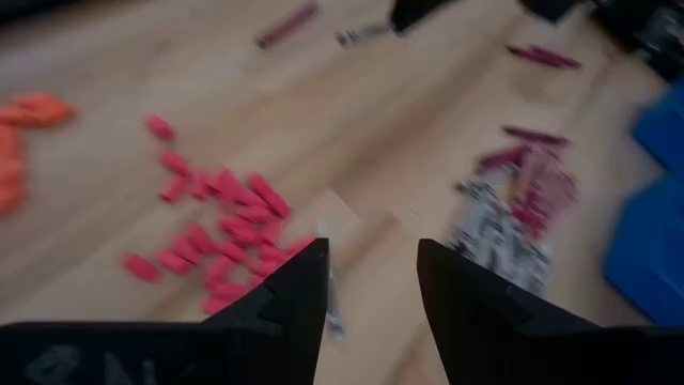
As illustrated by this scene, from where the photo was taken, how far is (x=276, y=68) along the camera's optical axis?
0.32 m

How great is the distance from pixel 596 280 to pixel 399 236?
0.719 ft

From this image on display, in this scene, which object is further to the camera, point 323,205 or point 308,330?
point 323,205

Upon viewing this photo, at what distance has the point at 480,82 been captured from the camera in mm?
401

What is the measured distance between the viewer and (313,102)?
32.2cm

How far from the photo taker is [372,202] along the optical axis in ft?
0.99

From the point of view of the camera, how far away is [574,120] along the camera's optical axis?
1.406 feet

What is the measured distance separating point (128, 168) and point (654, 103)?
0.62 m

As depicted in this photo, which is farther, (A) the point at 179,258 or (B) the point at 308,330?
(A) the point at 179,258

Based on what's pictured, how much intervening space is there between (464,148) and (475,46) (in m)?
0.15

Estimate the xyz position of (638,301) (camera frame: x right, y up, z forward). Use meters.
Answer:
(0.288, -0.103, 0.335)

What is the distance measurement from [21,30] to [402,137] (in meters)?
0.32

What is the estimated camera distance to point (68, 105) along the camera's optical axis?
0.25 metres

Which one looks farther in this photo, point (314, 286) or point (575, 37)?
point (575, 37)

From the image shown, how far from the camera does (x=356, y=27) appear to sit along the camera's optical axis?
37.3 centimetres

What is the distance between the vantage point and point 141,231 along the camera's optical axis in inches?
9.44

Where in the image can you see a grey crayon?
[333,305]

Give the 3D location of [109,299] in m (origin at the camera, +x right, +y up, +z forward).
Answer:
(-0.151, -0.067, 0.220)
